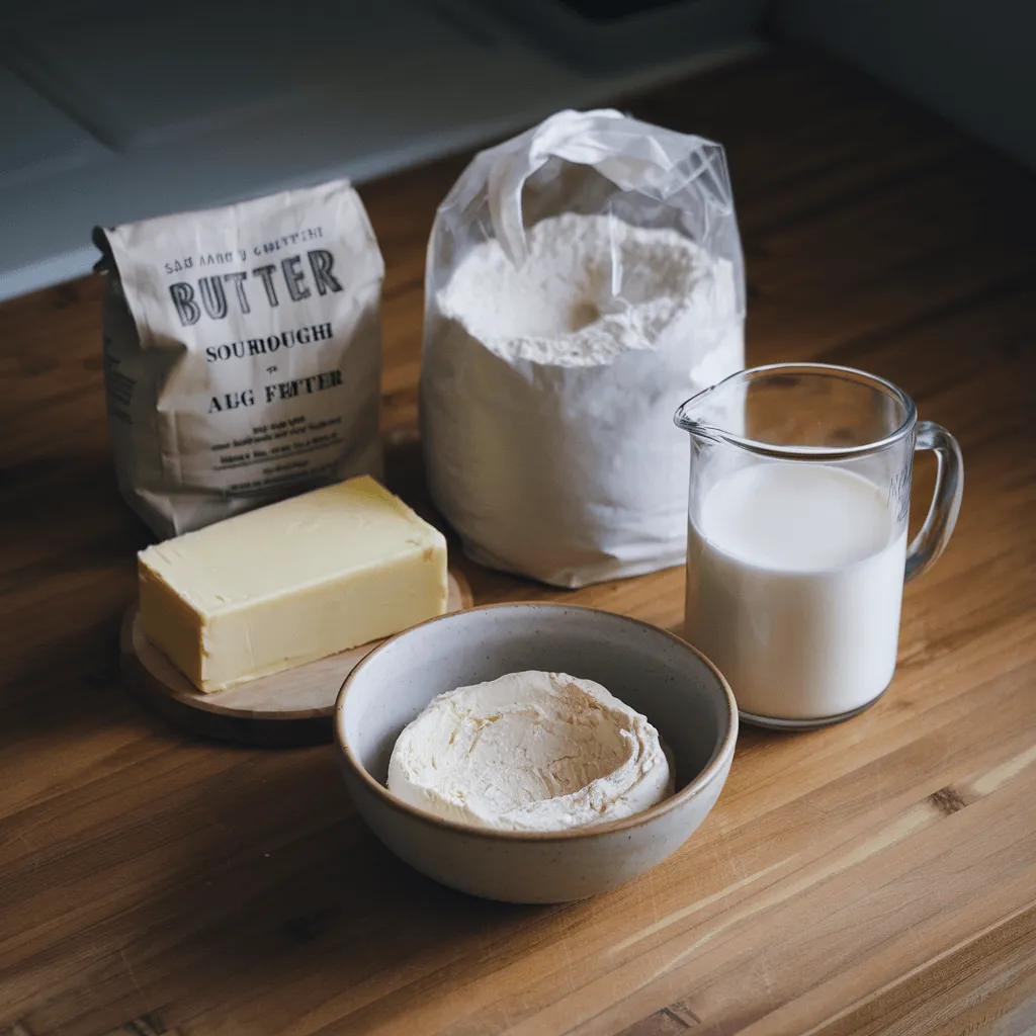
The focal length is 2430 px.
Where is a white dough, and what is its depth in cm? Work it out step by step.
Location: (529, 756)
Endpoints: (393, 756), (664, 756)
Size in pixels = 664 - 393 = 271 px
Physical size ≈ 10.4 cm
Depth = focal length · physical size / size in pixels = 2430 · 10.4 / 271 = 93.3 cm
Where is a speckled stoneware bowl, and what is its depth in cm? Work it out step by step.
Location: (558, 651)
Endpoints: (338, 744), (736, 738)
Size in pixels = √((736 - 338)² + (744 - 738)²) = 398 px
Physical size ≈ 15.5 cm
Depth = focal length · physical size / size in pixels = 2430 · 15.5 / 398 = 94.6 cm
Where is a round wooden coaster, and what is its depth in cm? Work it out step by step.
Location: (253, 699)
Endpoints: (141, 699), (470, 606)
Size in pixels = √((470 - 141)² + (699 - 606)²) = 342 px
Physical size ≈ 14.2 cm
Depth = focal length · physical size / size in pixels = 2430 · 14.2 / 342 = 100.9 cm
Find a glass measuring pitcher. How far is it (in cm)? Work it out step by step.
Location: (808, 534)
Endpoints: (792, 727), (821, 363)
Size in pixels = √((821 - 792)² + (727 - 363)²) = 365 px
Physical size ≈ 14.8 cm
Depth = focal length · physical size / size in pixels = 2430 · 14.8 / 365 = 98.5 cm
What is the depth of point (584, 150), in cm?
107.3
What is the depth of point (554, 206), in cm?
113.6
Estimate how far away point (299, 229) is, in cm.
108.0
